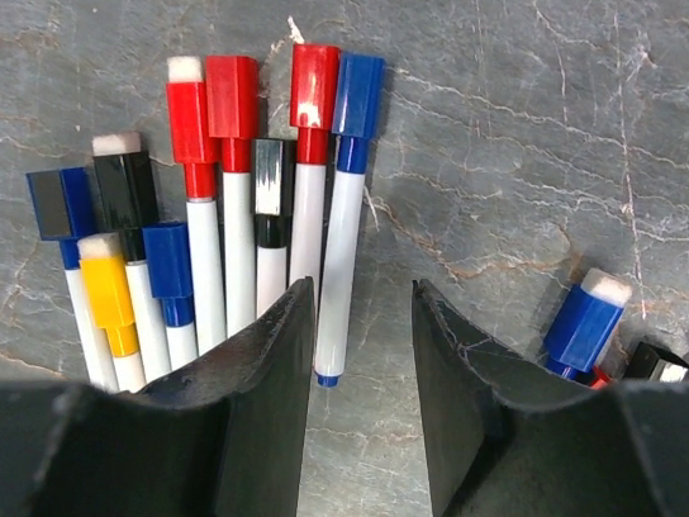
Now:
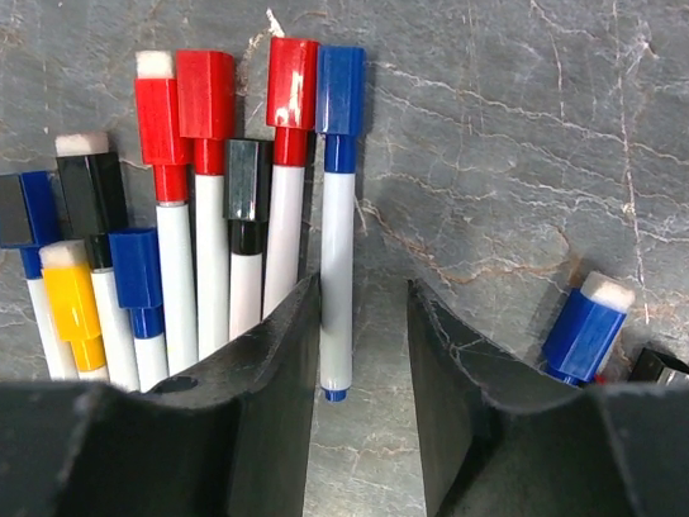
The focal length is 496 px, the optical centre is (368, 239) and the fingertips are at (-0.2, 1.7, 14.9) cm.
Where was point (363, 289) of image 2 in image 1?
[374, 282]
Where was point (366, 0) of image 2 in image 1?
[382, 10]
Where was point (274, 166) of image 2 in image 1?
[297, 164]
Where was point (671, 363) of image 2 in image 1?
[666, 356]
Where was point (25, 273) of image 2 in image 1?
[64, 263]
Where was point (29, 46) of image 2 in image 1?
[64, 49]
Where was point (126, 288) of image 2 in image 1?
[158, 279]
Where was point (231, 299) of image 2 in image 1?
[257, 290]
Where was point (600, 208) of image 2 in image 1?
[601, 208]
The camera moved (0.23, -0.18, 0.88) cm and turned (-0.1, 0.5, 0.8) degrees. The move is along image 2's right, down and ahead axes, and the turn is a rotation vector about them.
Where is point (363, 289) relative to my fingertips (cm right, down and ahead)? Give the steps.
Same point in image 1: (374, 282)
Lens distortion: small
With the camera's turn undone = (374, 282) rotated by (0.1, -0.5, -0.8) degrees = (370, 281)
Parallax in y = 281 − 289 = -8 px, too small to triangulate
Depth by eye ≈ 15.4 cm
Right of the camera = (x − centre x) × depth / focal length = (363 − 368) × 15.4 / 496 = -0.2 cm
Down from the camera = (y − centre y) × depth / focal length = (289 − 239) × 15.4 / 496 = 1.6 cm
From the fingertips = (right, down, depth) − fingertips = (-0.2, 1.6, 15.4) − (-0.2, 1.7, 14.9) = (0.0, -0.1, 0.5) cm
If I closed now, would that point be between the fingertips? yes
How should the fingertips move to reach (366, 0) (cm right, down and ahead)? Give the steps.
Same point in image 1: (382, 10)
Lens distortion: small
With the camera's turn undone = (382, 10) rotated by (0.1, -0.5, -0.8) degrees = (374, 9)
Parallax in y = 9 − 0 = 9 px, too small to triangulate
Depth by eye ≈ 13.6 cm
Right of the camera = (x − centre x) × depth / focal length = (366 − 368) × 13.6 / 496 = -0.1 cm
Down from the camera = (y − centre y) × depth / focal length = (0 − 239) × 13.6 / 496 = -6.6 cm
From the fingertips = (right, down, depth) − fingertips = (-0.1, -6.6, 13.6) − (-0.2, 1.7, 14.9) = (0.1, -8.3, -1.3) cm
If I closed now, would that point be between the fingertips? no
